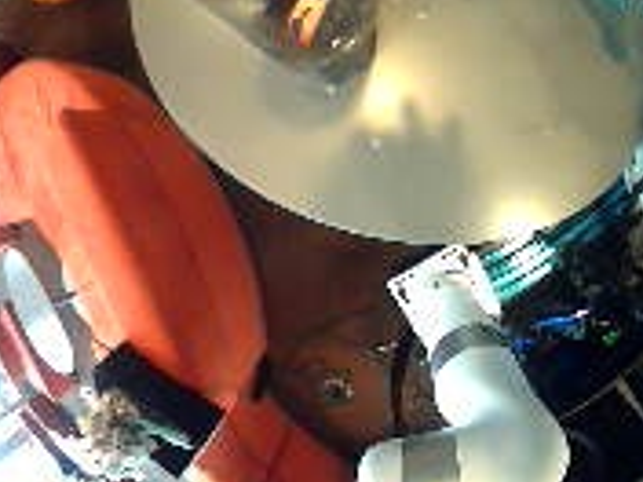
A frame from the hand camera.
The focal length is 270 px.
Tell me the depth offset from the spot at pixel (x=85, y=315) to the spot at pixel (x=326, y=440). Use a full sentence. The front-to-back separation from the spot at pixel (x=85, y=315) back to the spot at pixel (x=326, y=440) is 48.0 centimetres.
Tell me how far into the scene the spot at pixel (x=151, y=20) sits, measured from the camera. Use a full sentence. The estimated depth of the spot at pixel (x=151, y=20) from the camera is 27.7 centimetres.
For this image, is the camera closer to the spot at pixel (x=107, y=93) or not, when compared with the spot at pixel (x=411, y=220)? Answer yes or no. no
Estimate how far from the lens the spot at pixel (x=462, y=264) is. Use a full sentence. Measured from the camera, the spot at pixel (x=462, y=264) is 39.1 centimetres away.
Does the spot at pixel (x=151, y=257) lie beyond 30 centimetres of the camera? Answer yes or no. yes
